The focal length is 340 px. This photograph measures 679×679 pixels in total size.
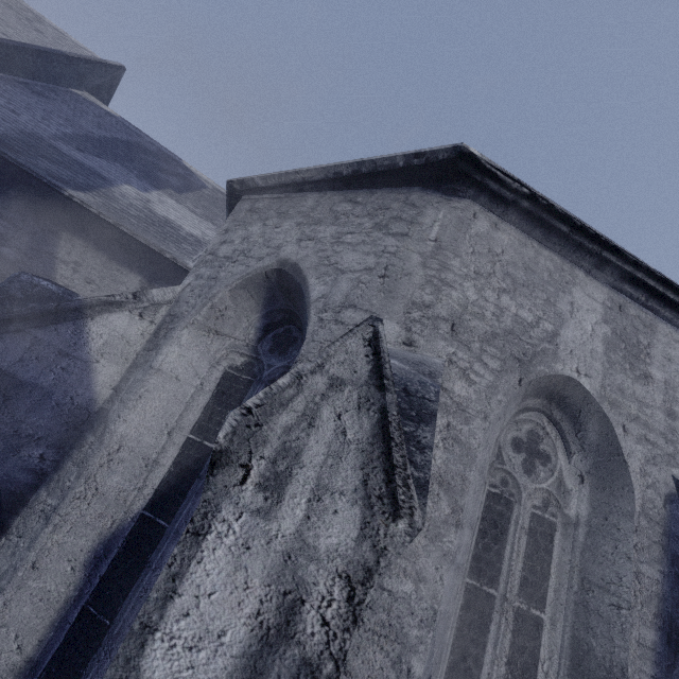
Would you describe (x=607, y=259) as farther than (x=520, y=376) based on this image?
Yes

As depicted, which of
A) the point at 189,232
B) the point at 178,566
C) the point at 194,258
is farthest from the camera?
the point at 189,232

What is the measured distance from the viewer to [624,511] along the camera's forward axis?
250 cm

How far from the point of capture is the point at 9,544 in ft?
8.38

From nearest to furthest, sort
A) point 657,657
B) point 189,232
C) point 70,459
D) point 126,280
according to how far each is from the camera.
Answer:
1. point 657,657
2. point 70,459
3. point 126,280
4. point 189,232

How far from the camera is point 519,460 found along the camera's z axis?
2.67 metres

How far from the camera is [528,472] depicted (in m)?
2.66

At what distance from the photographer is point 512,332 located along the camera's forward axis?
105 inches

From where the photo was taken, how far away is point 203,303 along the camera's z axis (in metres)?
3.23

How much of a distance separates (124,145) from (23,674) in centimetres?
1044

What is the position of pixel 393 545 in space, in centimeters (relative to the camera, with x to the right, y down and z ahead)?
(13, 51, 84)

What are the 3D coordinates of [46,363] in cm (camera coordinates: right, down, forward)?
(-245, 20, 283)

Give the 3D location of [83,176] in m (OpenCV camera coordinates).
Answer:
(-4.91, -3.12, 6.51)

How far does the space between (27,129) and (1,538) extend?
7.59 m

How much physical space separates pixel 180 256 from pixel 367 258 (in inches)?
192

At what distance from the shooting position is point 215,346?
326 centimetres

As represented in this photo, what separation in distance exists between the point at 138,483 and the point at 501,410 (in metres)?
2.91

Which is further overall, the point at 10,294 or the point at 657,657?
the point at 10,294

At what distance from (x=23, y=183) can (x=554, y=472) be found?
856 centimetres

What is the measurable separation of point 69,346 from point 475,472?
3.42 m

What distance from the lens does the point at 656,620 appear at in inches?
89.0

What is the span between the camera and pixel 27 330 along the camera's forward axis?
2.77 metres
